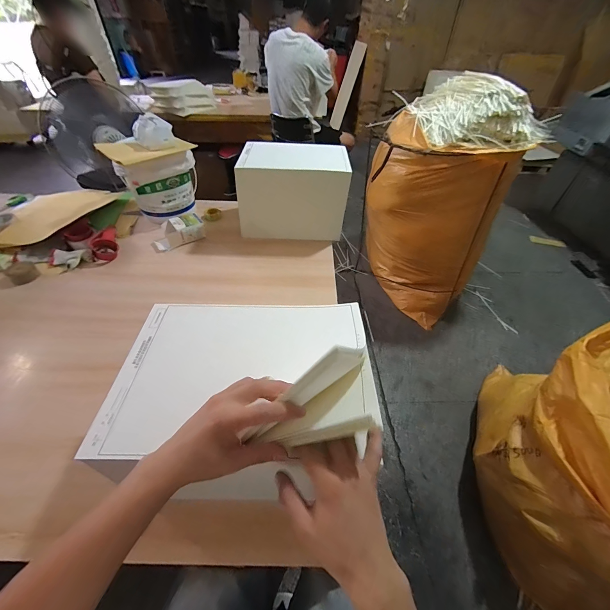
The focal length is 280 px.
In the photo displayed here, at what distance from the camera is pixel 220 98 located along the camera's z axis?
217.5 cm

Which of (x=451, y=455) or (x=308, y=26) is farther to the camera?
(x=308, y=26)

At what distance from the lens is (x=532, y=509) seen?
0.869 meters

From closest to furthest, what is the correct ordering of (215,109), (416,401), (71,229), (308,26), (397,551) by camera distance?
(71,229) < (397,551) < (416,401) < (308,26) < (215,109)

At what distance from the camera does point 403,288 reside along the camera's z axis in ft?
5.853

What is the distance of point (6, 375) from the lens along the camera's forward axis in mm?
718

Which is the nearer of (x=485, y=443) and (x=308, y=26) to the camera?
(x=485, y=443)

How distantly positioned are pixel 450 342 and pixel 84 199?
1.945 meters

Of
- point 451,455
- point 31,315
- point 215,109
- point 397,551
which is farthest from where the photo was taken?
point 215,109

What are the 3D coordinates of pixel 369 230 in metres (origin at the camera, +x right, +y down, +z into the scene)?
(0.404, -0.466, 1.747)

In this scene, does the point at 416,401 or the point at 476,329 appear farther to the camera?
the point at 476,329

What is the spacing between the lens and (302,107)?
179.6 centimetres

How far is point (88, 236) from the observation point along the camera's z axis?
912mm

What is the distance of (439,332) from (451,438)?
66.4 cm

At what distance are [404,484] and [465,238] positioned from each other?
3.951ft

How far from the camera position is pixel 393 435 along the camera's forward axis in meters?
1.306

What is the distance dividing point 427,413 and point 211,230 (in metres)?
1.284

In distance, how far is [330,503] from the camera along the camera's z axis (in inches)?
11.11

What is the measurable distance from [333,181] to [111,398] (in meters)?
0.823

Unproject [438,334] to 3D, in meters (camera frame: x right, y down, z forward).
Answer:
(0.840, 0.188, 1.743)

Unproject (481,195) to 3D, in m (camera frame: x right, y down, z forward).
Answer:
(0.842, -0.520, 1.323)

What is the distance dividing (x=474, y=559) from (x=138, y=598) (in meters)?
1.221

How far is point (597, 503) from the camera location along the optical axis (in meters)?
0.715
